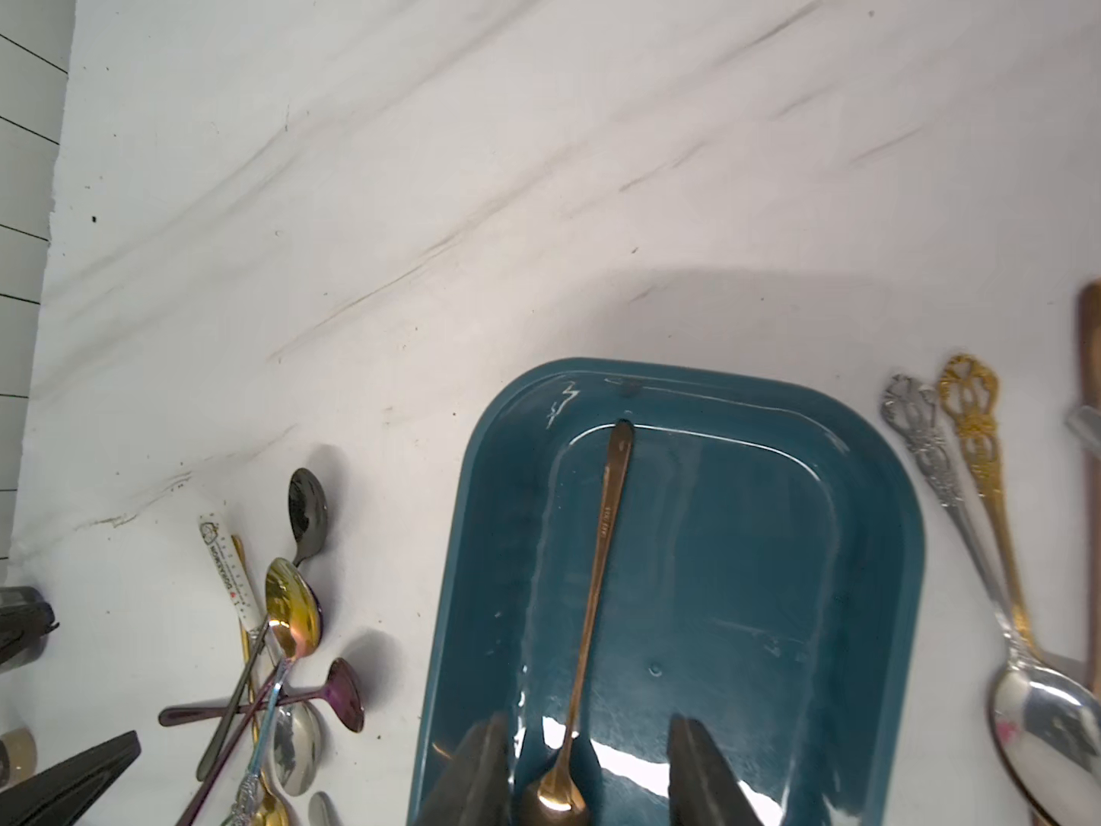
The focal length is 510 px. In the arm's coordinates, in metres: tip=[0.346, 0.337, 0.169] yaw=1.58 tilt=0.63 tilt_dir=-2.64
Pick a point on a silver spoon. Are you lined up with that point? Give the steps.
Silver spoon: pixel (1059, 737)
Where the gripper would land if lowered vertically: (695, 601)
Gap right in the image ≈ 0.129 m
Gap up in the image ≈ -0.033 m
Image right, in the arm's axes = (cos(yaw), sin(yaw)) = (cos(1.58), sin(1.58)) = (-0.009, 1.000)
Image up, in the arm's axes = (-sin(yaw), cos(yaw)) = (-1.000, -0.009)
Move = gap right * image right + gap up * image up = 0.129 * (-0.009, 1.000) + (-0.033) * (-1.000, -0.009) = (0.032, 0.129) m
Target = tip + move = (0.346, 0.337) + (0.032, 0.129) = (0.378, 0.466) m
Distance to move = sqrt(0.032^2 + 0.129^2) = 0.133 m
Lined up (within 0.02 m)? 0.133 >= 0.02, so no
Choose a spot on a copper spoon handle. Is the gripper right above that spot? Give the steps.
Copper spoon handle: pixel (623, 435)
Where the gripper would land if lowered vertically: (695, 601)
Gap right in the image ≈ -0.033 m
Gap up in the image ≈ 0.072 m
Image right, in the arm's axes = (cos(yaw), sin(yaw)) = (cos(1.58), sin(1.58)) = (-0.009, 1.000)
Image up, in the arm's axes = (-sin(yaw), cos(yaw)) = (-1.000, -0.009)
Move = gap right * image right + gap up * image up = -0.033 * (-0.009, 1.000) + 0.072 * (-1.000, -0.009) = (-0.072, -0.034) m
Target = tip + move = (0.346, 0.337) + (-0.072, -0.034) = (0.274, 0.303) m
Distance to move = sqrt((-0.072)^2 + (-0.034)^2) = 0.080 m
Lined up (within 0.02 m)? 0.080 >= 0.02, so no
